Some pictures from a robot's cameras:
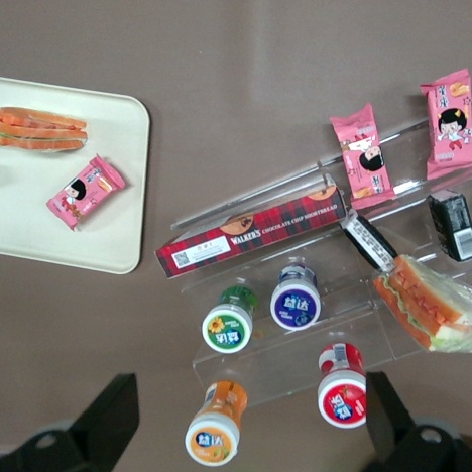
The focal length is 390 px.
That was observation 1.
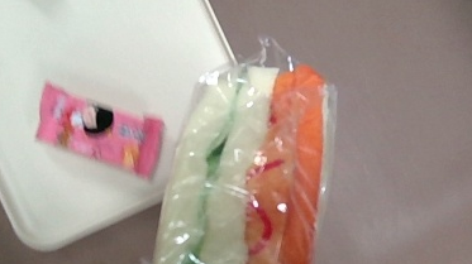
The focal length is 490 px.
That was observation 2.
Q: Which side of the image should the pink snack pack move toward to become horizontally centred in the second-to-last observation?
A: left
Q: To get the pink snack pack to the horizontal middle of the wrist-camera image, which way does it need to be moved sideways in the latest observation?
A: right
